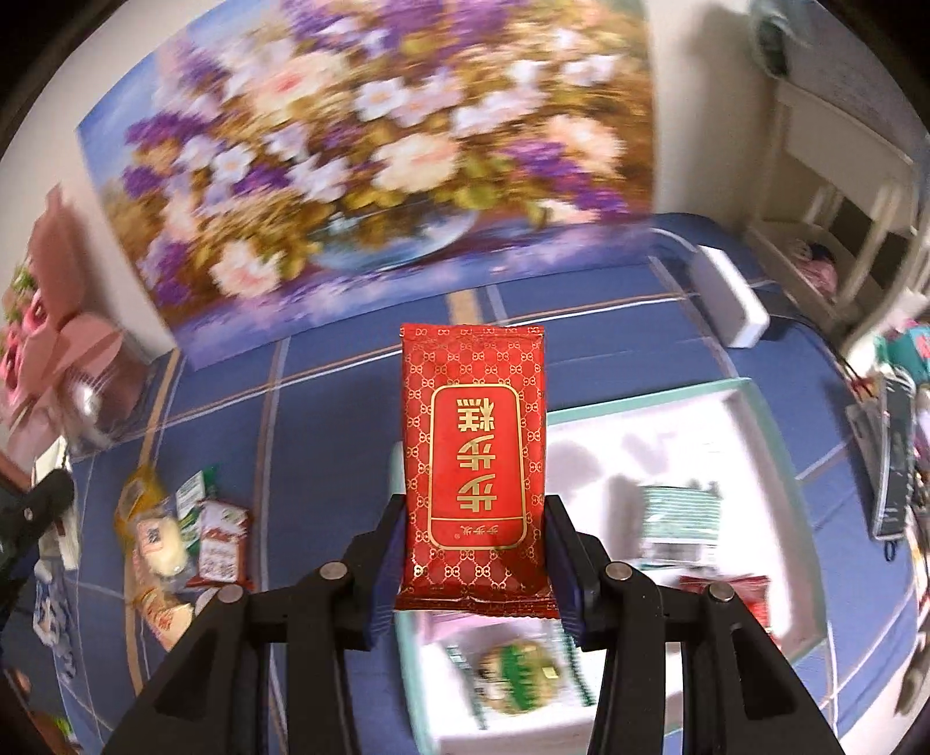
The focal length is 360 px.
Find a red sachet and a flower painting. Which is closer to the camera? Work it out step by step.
Red sachet: pixel (472, 381), depth ≈ 13.4 cm
Flower painting: pixel (292, 155), depth ≈ 23.0 cm
Comparison: 13.4 < 23.0
Closer: red sachet
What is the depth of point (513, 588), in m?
0.10
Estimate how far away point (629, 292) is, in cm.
33.8
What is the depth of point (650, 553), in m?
0.19
